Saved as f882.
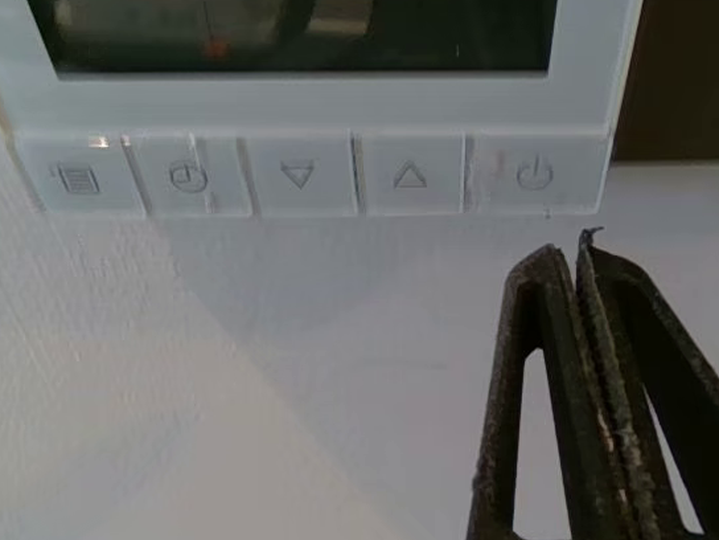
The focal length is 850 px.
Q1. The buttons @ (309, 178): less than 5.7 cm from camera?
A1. no

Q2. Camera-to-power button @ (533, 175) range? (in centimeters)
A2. 12.6 cm from the camera.

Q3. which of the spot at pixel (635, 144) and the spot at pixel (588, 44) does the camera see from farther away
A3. Probably the spot at pixel (635, 144).

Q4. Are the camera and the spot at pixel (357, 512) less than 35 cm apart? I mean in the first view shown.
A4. yes

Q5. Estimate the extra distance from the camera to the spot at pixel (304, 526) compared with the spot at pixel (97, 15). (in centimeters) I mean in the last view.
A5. Something like 13.3 cm.

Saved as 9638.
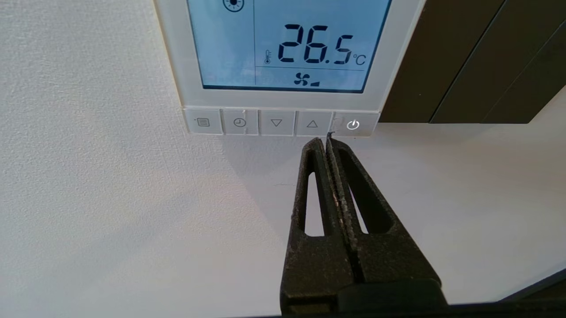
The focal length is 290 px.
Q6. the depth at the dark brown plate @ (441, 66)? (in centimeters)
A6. Somewhere near 12.5 cm.

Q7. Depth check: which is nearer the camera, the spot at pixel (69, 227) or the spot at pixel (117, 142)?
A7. Pretty sure it's the spot at pixel (117, 142).

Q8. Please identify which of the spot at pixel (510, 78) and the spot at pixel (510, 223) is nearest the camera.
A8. The spot at pixel (510, 78) is closest.

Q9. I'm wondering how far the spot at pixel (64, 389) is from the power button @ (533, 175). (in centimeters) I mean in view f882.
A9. Estimated: 12.9 cm.

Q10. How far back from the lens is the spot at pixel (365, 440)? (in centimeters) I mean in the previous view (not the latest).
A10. That's 21.7 cm.

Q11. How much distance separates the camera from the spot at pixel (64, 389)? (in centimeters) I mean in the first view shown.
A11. Close to 20.4 cm.

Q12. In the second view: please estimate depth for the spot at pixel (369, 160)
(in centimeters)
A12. Close to 18.5 cm.

